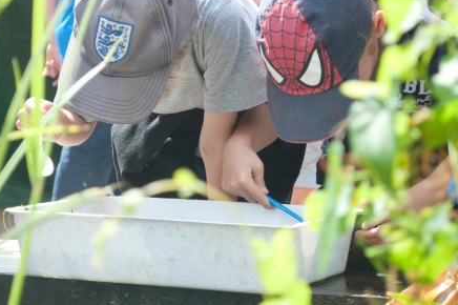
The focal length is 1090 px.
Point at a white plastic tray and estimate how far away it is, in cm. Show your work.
Position in the image: (171, 244)
Edges: (33, 241), (348, 247)
Apparent size = √((348 - 33)² + (247 - 241)²) = 315 px
Physical size ≈ 39.9 cm
Distance = focal length · physical size / apparent size = 1090 · 39.9 / 315 = 138.1 cm
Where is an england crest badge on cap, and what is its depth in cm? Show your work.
Position in the image: (112, 38)
Edges: (110, 19), (113, 62)
Apparent size = √((113 - 110)² + (62 - 19)²) = 43 px
Physical size ≈ 5.8 cm
Distance = focal length · physical size / apparent size = 1090 · 5.8 / 43 = 147.0 cm
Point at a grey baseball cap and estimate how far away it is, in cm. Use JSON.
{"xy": [129, 32], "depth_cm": 145.6}
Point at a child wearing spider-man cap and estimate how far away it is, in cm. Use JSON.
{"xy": [316, 54], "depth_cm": 139.5}
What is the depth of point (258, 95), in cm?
158.3
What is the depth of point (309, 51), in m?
1.40
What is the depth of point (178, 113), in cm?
169.3
